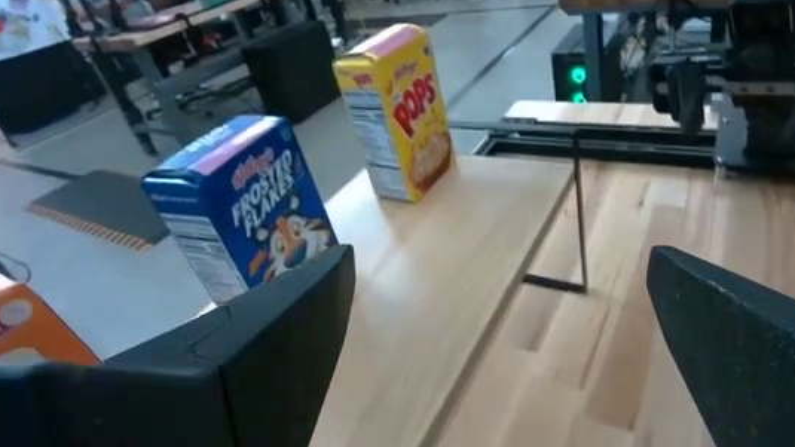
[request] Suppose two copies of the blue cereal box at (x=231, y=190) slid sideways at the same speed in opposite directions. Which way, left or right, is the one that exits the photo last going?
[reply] right
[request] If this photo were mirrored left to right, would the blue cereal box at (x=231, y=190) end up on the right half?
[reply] yes
